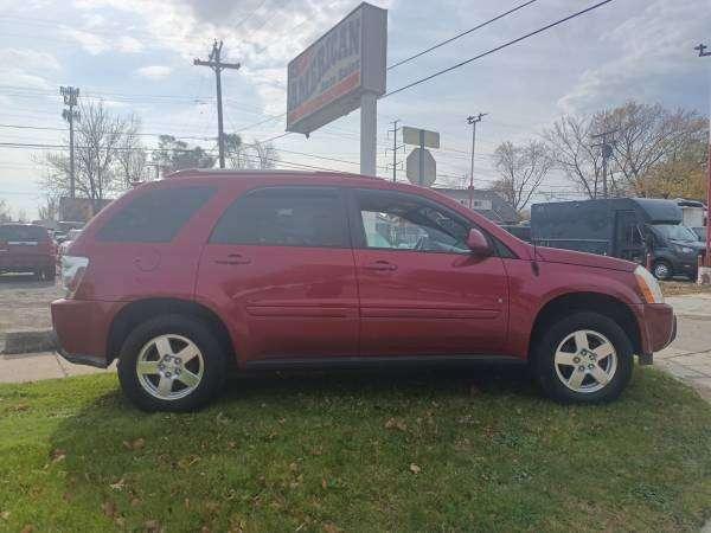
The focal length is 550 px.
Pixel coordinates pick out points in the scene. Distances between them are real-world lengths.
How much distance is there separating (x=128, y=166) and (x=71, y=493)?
47.6m

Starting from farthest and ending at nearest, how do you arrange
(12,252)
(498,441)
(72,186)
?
(72,186), (12,252), (498,441)

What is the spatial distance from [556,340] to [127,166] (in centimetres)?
4753

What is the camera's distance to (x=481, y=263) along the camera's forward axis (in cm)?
415

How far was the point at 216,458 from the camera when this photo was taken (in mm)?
3299

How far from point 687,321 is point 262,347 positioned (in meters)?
8.47

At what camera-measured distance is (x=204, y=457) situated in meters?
3.33

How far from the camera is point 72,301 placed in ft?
12.9

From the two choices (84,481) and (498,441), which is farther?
(498,441)

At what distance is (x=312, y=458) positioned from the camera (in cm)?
333

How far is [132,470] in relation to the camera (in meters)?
3.20

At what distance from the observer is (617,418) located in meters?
4.06

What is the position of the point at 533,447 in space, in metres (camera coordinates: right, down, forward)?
(1.17, 1.18, 3.57)

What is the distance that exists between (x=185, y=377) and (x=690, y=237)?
61.0 ft

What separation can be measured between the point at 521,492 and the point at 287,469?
1.33m

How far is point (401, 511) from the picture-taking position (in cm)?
282

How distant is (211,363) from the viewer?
3.97 m

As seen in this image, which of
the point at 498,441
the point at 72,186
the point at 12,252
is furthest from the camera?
the point at 72,186

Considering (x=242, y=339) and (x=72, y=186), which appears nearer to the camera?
(x=242, y=339)

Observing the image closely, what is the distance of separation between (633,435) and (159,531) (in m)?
3.11

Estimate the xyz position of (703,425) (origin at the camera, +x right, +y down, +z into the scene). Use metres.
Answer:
(2.58, 1.18, 4.05)

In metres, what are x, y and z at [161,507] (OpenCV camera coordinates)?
(-1.00, 1.24, 2.81)
